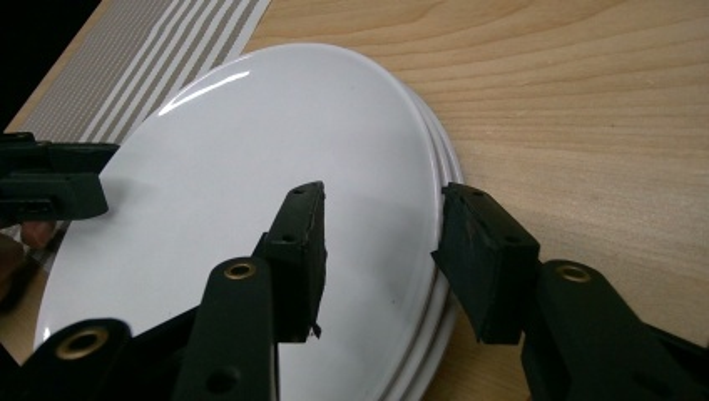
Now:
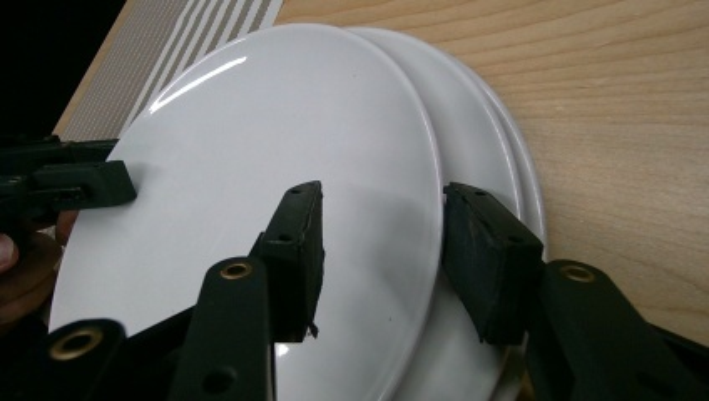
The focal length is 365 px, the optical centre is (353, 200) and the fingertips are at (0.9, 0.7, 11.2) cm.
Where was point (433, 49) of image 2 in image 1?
[392, 76]
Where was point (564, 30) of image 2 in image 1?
[495, 70]
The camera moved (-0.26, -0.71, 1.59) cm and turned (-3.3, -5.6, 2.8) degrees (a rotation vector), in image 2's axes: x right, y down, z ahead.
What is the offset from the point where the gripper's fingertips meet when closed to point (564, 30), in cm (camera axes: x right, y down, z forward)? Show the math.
Match in image 1: (495, 70)
Lens distortion: small
Without the rotation = (495, 70) rotated by (3.3, 5.6, -2.8) degrees = (534, 31)
Shift in x = 534 - 564 = -30 px
Pixels from centre = 534 - 353 = 181 px
Depth = (focal length * move right - pixels from centre * move ahead) / shift = (365 * (-0.26) - 181 * 1.59) / (-30) = (-94.9 - 287.79) / (-30) = -382.69 / (-30) = 12.8 cm
Right of the camera = (x - centre x) * depth / focal length = (564 - 353) * 12.8 / 365 = 7.4 cm
Down from the camera = (y - centre y) * depth / focal length = (30 - 200) * 12.8 / 365 = -6.0 cm
Offset = (right, down, depth) - fingertips = (7.4, -6.0, 12.8) - (0.9, 0.7, 11.2) = (6.5, -6.7, 1.6) cm
Between the fingers? no
